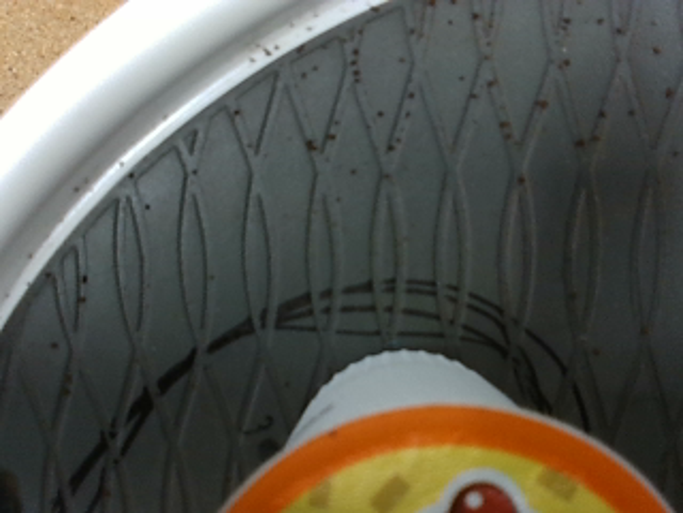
(1) How far from the camera would you say the surface at [468, 358] is in millimeters?
Solution: 103 millimetres
(2) How far from the camera would you say the surface at [660, 86] is in millimeters?
Solution: 97 millimetres
(3) Let me know the depth of the surface at [169, 287]. Answer in millimeters.
Solution: 104 millimetres
